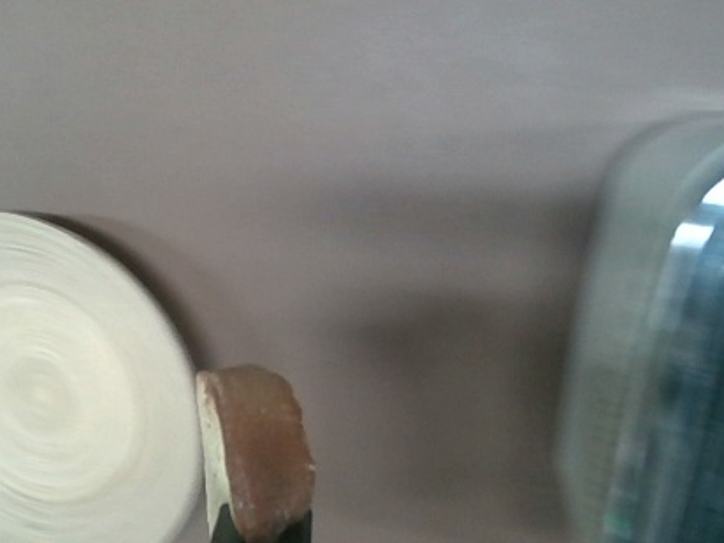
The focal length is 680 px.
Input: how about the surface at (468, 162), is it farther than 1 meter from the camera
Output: nope
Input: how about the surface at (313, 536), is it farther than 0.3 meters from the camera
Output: yep
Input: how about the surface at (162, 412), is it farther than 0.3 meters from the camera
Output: yep
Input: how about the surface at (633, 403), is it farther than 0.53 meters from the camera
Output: nope
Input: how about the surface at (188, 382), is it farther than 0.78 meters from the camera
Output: nope
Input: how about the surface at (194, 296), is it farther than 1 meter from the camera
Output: nope
